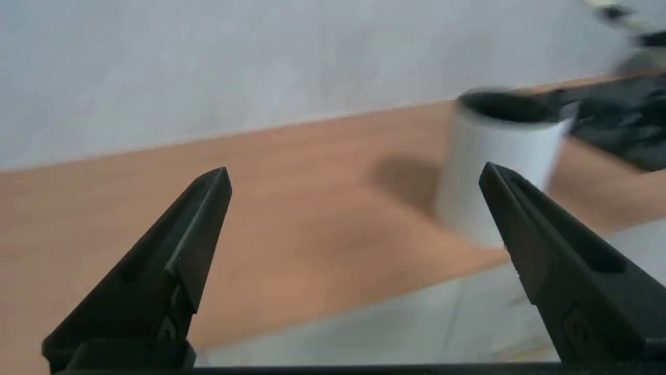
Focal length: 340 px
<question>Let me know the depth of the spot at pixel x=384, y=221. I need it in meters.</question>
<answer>About 0.571m</answer>
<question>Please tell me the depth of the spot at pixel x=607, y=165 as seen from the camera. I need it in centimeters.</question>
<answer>About 71.4cm</answer>
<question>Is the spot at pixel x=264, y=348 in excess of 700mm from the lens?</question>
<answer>Nope</answer>
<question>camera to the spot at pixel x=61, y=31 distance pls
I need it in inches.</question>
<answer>About 25.8in</answer>
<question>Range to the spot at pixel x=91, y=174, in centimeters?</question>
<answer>About 72.0cm</answer>
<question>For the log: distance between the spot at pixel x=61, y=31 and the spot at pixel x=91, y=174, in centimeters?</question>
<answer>About 28.8cm</answer>
